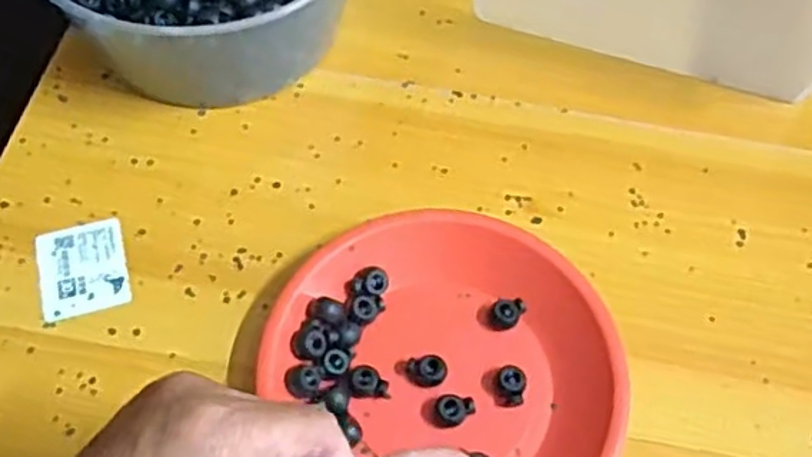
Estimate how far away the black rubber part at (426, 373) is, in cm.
46.8
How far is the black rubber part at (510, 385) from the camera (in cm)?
46.7
